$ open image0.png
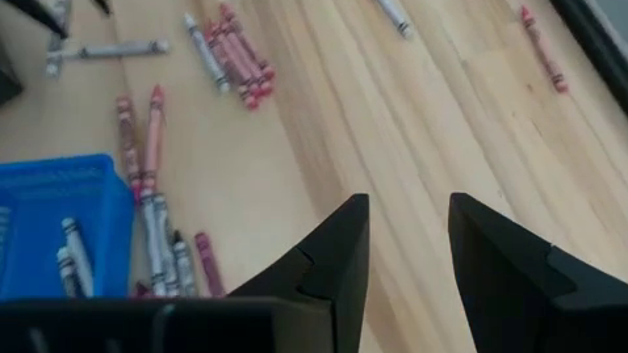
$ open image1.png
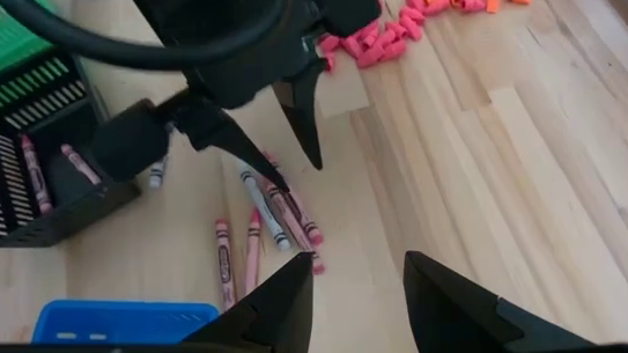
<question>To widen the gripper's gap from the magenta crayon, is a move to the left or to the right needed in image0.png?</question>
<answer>right</answer>
